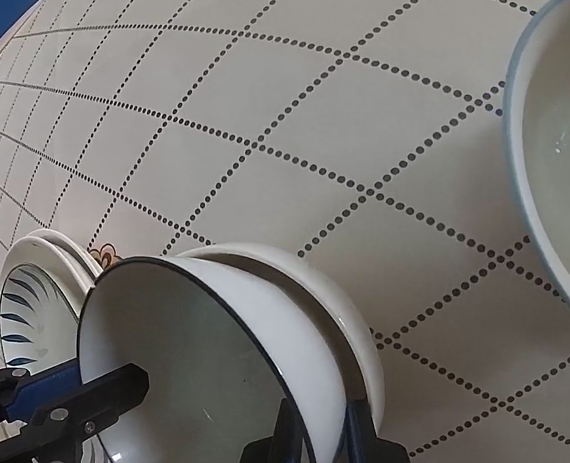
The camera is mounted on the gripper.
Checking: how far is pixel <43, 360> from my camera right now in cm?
27.1 centimeters
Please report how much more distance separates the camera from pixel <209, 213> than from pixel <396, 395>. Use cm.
4.1 centimeters
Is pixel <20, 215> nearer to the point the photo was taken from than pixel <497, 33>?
no
